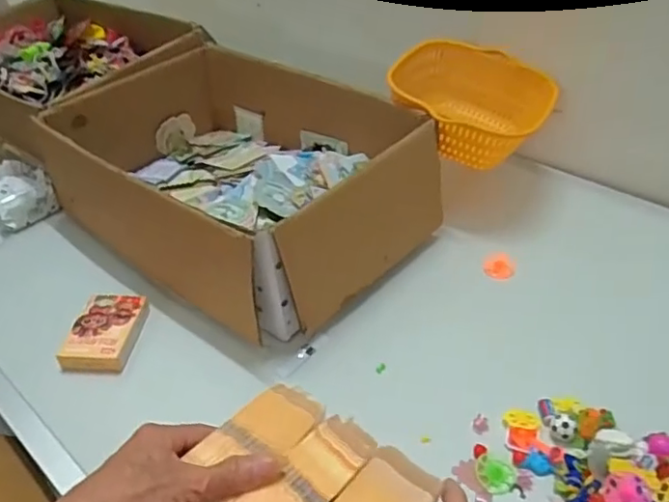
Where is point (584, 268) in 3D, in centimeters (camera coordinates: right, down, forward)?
(30.7, 2.2, 74.9)

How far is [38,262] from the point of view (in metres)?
0.832

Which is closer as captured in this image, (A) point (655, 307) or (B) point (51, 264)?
(A) point (655, 307)

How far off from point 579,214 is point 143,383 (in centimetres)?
61.3

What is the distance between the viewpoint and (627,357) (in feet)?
2.306

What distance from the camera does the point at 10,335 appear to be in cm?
74.9

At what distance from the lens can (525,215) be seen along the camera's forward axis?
2.716ft

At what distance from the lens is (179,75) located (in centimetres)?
91.0

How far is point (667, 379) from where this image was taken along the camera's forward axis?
0.676m

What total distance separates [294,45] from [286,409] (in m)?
0.952

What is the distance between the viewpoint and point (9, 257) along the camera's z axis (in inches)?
32.56

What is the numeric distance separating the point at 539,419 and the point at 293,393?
0.738 ft

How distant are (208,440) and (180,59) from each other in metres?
0.626

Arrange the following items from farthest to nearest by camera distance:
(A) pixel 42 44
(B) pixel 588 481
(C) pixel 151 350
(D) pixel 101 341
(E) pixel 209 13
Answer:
(E) pixel 209 13 → (A) pixel 42 44 → (C) pixel 151 350 → (D) pixel 101 341 → (B) pixel 588 481

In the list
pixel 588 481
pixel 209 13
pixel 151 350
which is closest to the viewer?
pixel 588 481

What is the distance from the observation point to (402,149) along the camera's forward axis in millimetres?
663

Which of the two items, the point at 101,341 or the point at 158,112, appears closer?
the point at 101,341

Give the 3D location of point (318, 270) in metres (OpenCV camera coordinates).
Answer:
(-0.017, 0.020, 0.620)

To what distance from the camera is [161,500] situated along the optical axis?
38.9cm

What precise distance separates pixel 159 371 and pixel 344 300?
29.9 centimetres

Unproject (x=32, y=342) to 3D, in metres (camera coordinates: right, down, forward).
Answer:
(-0.378, 0.114, 0.764)

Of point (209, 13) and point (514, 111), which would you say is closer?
point (514, 111)

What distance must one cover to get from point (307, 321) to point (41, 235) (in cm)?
45.7
